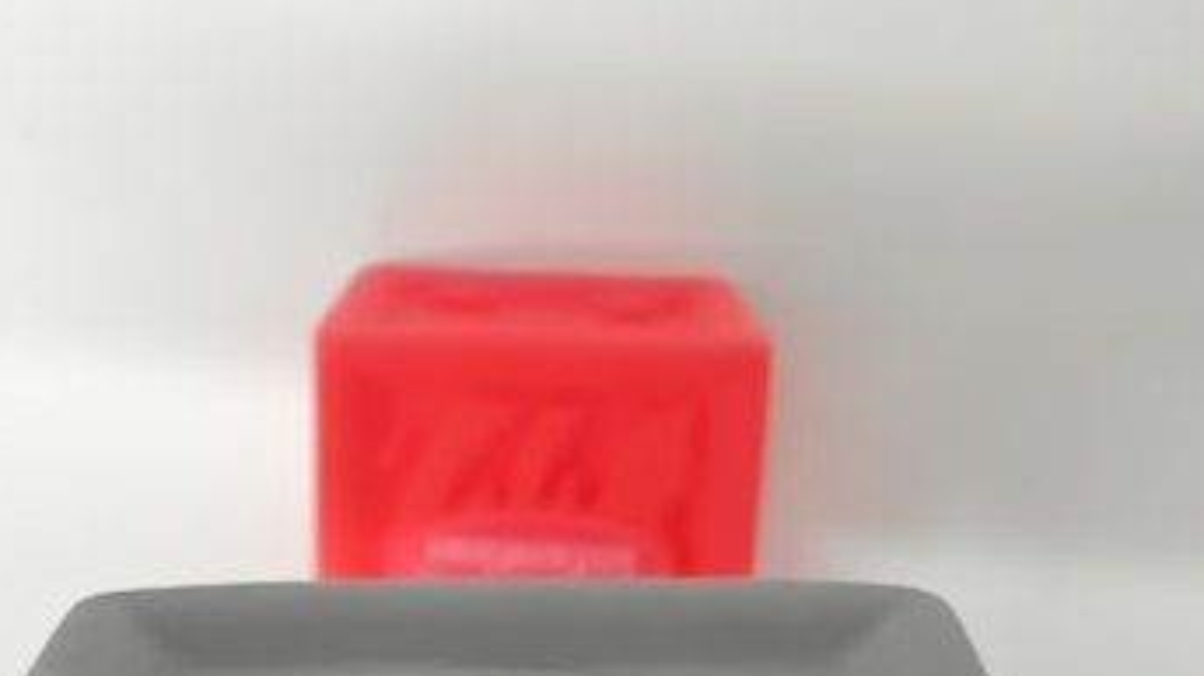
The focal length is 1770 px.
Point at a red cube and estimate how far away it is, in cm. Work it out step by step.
Pixel: (512, 422)
Opposite edges: (320, 422), (761, 422)
Size in pixels = 761 - 320 = 441 px
Real size ≈ 5.3 cm
Depth = focal length * real size / size in pixels = 1770 * 5.3 / 441 = 21.3 cm
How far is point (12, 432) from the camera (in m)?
0.265
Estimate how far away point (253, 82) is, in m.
0.250
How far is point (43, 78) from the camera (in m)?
0.250
